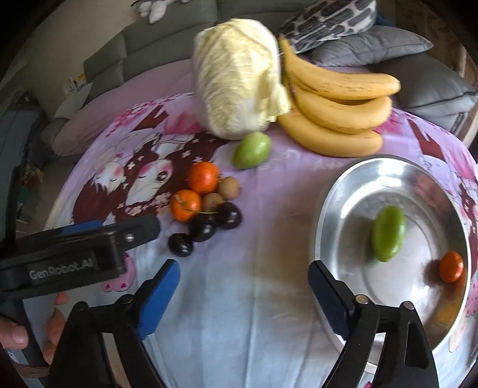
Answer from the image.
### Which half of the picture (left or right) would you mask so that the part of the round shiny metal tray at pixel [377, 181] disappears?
right

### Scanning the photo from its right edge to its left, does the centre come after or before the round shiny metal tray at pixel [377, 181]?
after

